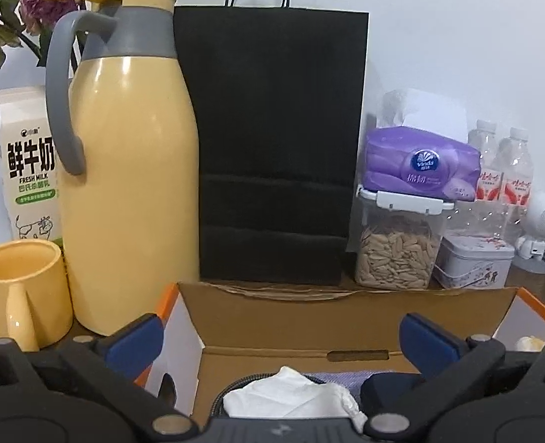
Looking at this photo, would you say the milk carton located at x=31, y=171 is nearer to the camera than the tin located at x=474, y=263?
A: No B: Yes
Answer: B
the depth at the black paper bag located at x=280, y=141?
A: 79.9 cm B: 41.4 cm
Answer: B
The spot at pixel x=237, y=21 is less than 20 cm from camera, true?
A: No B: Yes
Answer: A
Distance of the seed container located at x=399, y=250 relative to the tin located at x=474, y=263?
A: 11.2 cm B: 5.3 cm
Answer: A
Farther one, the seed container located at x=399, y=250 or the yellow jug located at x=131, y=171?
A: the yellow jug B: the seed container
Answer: B
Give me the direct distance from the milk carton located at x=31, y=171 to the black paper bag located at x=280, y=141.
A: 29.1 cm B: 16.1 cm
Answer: A
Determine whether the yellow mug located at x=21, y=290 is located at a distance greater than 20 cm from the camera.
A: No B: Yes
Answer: B
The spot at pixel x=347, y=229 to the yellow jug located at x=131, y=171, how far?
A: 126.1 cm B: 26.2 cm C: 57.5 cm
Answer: B
